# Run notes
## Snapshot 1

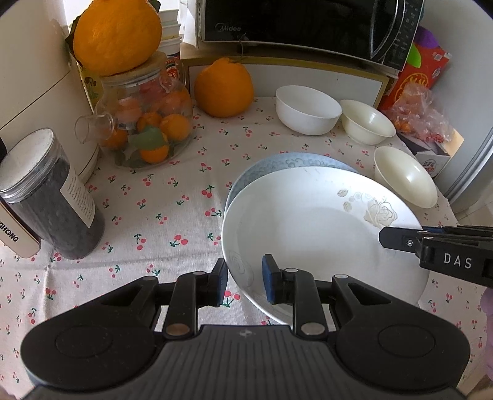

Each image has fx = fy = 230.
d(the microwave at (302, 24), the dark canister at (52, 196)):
41.9 centimeters
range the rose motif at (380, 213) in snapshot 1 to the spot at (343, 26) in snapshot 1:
35.6 centimeters
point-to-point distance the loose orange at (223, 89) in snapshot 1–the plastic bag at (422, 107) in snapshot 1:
64.0 centimeters
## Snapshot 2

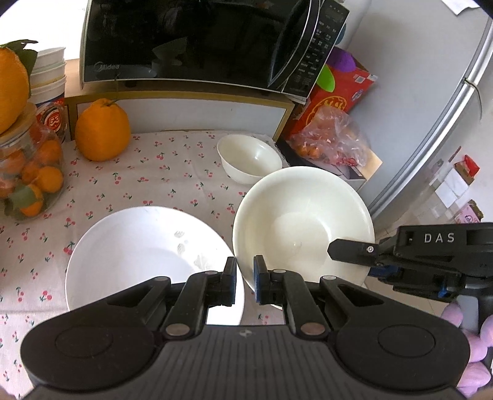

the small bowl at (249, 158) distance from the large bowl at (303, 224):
24.5 centimeters
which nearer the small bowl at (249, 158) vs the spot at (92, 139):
The spot at (92, 139)
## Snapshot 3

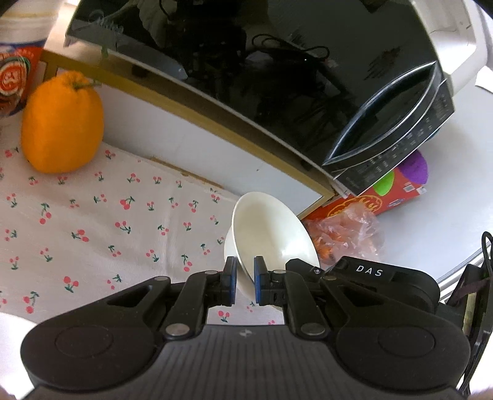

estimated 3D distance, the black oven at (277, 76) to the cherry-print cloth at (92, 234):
22.7 centimeters
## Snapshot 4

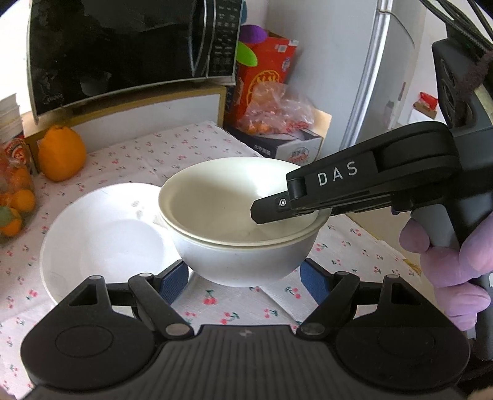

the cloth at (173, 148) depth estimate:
43.1 centimeters
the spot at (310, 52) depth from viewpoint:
67.0 centimeters
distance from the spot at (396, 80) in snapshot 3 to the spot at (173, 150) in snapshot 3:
30.2 centimeters
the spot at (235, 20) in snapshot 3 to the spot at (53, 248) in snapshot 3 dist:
24.3 centimeters
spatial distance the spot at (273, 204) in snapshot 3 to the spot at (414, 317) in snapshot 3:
17.8 centimeters
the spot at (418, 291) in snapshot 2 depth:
14.9 centimeters
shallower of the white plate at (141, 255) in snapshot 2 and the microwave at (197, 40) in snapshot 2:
The white plate
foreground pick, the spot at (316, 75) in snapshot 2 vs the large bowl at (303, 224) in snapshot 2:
The large bowl at (303, 224) in snapshot 2
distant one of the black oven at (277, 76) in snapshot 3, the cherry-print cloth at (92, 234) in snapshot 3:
The black oven
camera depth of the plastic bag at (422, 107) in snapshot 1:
50.0 centimeters
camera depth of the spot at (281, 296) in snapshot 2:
10.2 centimeters
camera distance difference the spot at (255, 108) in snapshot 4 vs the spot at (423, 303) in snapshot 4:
64.8 centimeters
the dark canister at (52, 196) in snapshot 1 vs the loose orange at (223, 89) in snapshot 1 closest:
The dark canister
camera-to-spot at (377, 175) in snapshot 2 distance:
72.4 centimeters
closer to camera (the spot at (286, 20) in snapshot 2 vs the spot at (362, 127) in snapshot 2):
The spot at (286, 20) in snapshot 2
